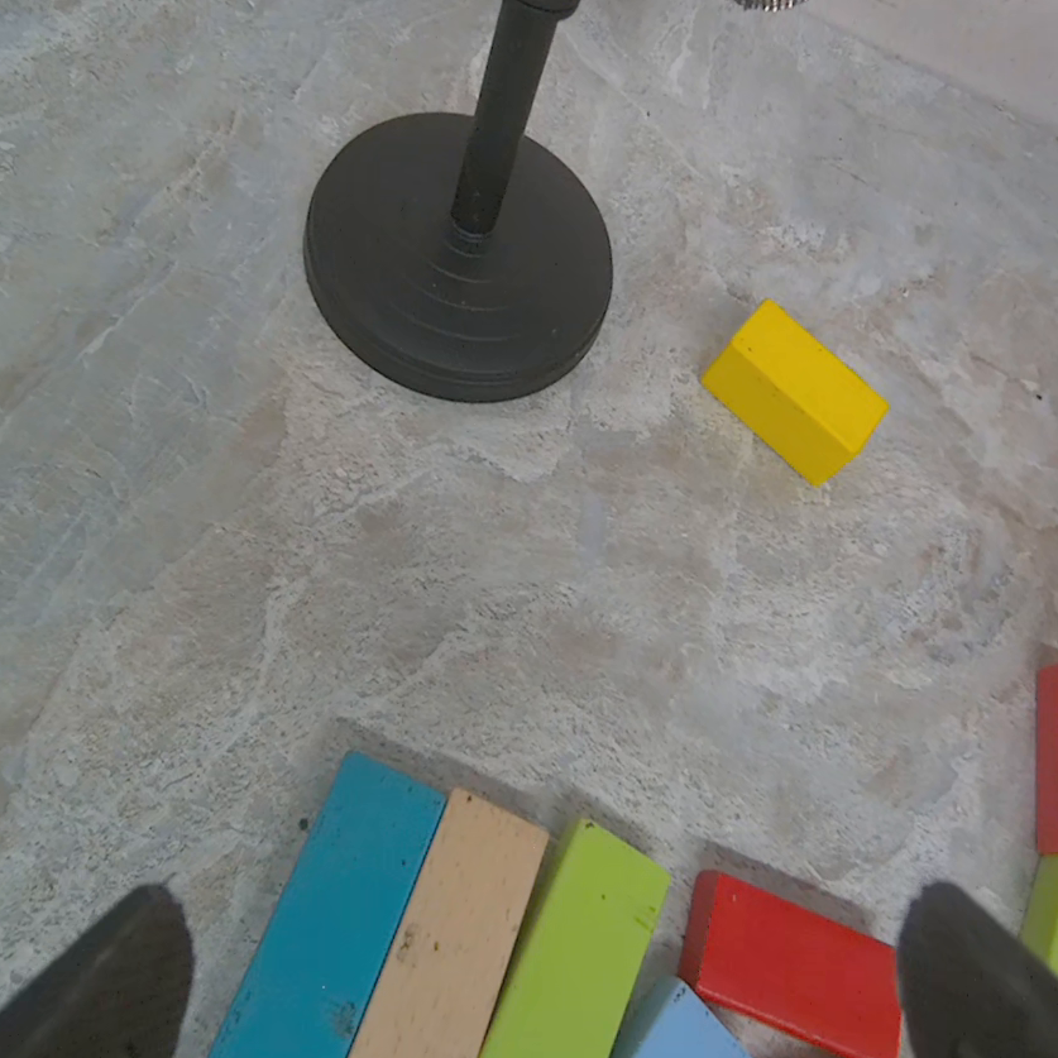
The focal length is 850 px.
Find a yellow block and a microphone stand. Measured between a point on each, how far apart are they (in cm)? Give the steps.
Yellow block: at (780, 381), depth ≈ 29.0 cm
Microphone stand: at (460, 264), depth ≈ 28.6 cm
Offset in the image plane ≈ 11.5 cm
Depth offset = 29.0 - 28.6 = 0.4 cm
Distance = √(offset in the image plane² + depth offset²) = √(11.5² + 0.4²) = 11.5 cm
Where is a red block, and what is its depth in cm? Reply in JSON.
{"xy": [780, 966], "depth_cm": 22.4}
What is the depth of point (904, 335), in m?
0.350
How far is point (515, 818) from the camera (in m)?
0.222
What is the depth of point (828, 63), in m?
0.410
